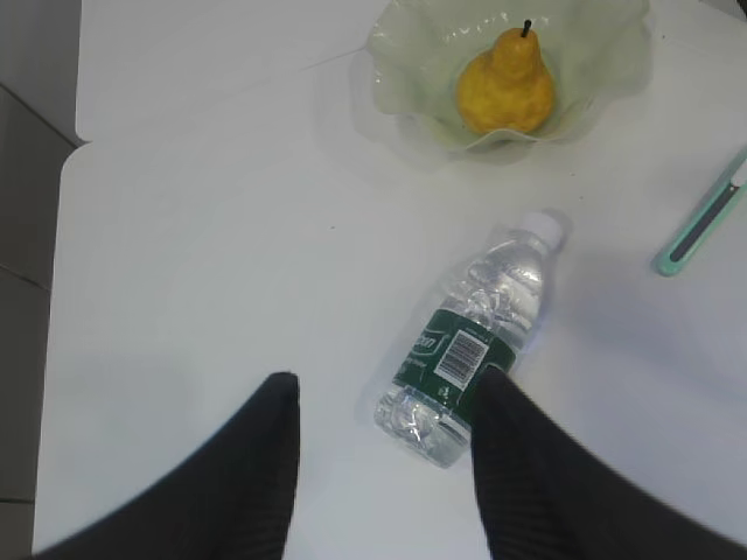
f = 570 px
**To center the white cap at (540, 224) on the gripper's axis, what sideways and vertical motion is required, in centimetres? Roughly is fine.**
11 centimetres right, 4 centimetres down.

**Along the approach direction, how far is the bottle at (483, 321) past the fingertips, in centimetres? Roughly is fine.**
Approx. 22 centimetres.

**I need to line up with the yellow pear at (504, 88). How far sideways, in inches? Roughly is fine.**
4 inches right.

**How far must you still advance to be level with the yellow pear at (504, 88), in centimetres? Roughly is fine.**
Approx. 34 centimetres.

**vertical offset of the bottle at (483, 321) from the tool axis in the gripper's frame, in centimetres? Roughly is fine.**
9 centimetres down.

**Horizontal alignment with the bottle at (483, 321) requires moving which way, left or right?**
Right.

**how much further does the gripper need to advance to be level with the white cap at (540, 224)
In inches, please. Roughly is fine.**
Approx. 11 inches.

